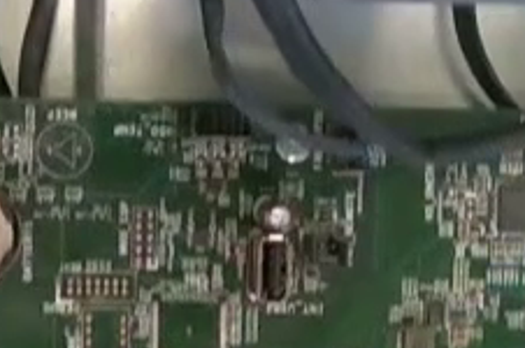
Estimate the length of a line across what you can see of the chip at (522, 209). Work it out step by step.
Real span ≈ 1.3 cm
Opposite edges: (522, 177), (522, 235)
Span in pixels = 235 - 177 = 58 px
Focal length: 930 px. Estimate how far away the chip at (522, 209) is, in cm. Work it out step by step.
Depth = focal length * real span / span in pixels = 930 * 1.3 / 58 = 20.8 cm
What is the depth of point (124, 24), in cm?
21.7
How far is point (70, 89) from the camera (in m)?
0.217
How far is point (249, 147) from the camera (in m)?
0.204
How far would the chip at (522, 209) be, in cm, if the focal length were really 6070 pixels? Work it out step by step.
Depth = focal length * real span / span in pixels = 6070 * 1.3 / 58 = 136.1 cm
